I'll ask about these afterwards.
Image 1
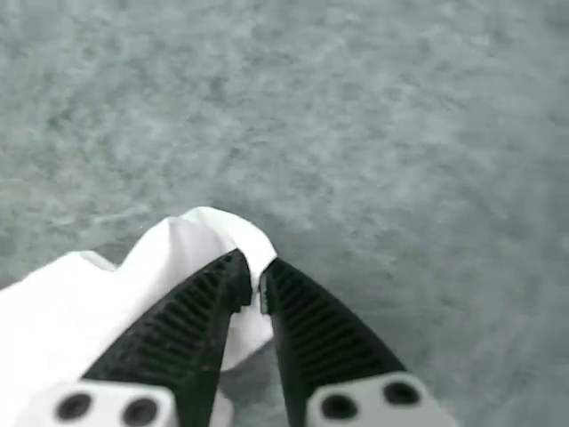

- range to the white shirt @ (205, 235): 123 millimeters
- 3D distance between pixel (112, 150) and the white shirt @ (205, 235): 38 millimeters
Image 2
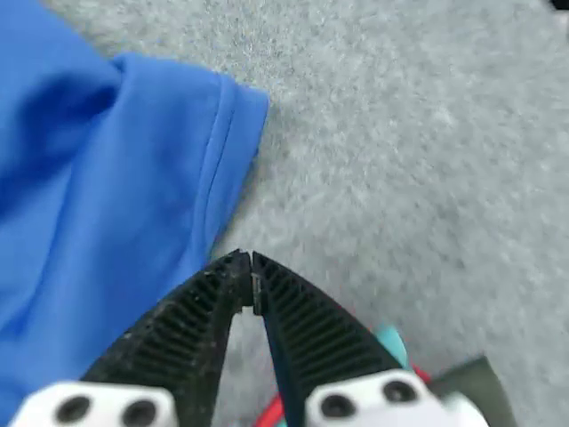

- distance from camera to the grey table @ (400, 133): 233 millimeters
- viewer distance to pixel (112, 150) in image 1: 122 millimeters
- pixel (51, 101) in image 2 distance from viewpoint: 170 millimeters
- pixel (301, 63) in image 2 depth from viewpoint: 213 millimeters
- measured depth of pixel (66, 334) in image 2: 163 millimeters
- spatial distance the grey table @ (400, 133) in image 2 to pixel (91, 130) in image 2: 162 millimeters
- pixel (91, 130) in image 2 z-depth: 178 millimeters
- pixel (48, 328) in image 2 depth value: 164 millimeters
